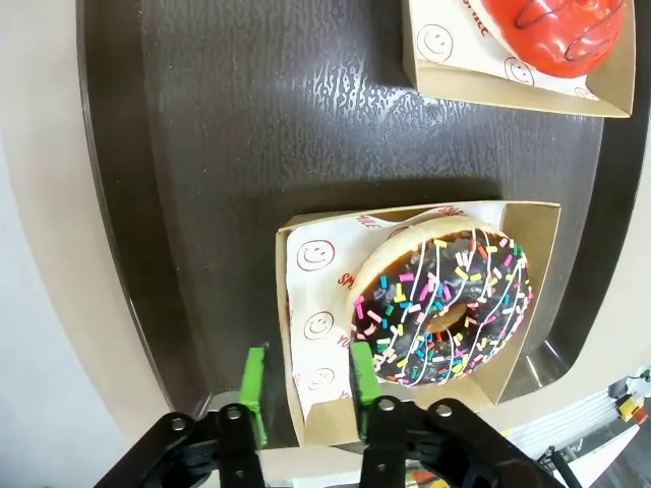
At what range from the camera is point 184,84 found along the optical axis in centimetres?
13.6

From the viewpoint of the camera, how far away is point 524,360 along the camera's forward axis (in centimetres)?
24.9

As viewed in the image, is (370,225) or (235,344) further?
(235,344)

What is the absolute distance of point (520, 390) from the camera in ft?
0.776

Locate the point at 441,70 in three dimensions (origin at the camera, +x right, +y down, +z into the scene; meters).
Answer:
(0.050, -0.075, 0.138)

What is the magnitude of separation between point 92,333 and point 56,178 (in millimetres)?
95

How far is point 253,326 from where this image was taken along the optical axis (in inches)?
7.73

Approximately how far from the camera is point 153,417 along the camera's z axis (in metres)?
0.223

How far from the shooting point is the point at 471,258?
0.143 m

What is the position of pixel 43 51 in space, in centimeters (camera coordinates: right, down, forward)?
(-13.0, -9.1, 11.6)

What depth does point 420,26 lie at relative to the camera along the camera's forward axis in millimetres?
131

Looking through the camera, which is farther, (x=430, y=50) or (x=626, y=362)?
(x=626, y=362)

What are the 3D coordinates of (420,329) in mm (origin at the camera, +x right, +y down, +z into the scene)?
(42, 36, 155)

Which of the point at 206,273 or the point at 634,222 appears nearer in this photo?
the point at 206,273

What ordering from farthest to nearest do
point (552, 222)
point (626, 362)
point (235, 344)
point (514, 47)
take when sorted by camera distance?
1. point (626, 362)
2. point (235, 344)
3. point (552, 222)
4. point (514, 47)

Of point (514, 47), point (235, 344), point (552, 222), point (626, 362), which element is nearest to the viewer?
point (514, 47)

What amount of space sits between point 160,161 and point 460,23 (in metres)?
0.146

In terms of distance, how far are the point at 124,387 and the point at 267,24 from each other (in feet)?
0.746

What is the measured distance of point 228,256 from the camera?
175 millimetres

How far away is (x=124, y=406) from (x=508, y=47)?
304 millimetres

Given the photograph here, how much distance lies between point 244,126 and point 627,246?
29.3cm

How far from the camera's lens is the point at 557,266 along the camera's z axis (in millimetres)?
213

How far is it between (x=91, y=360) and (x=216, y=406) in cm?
8.7
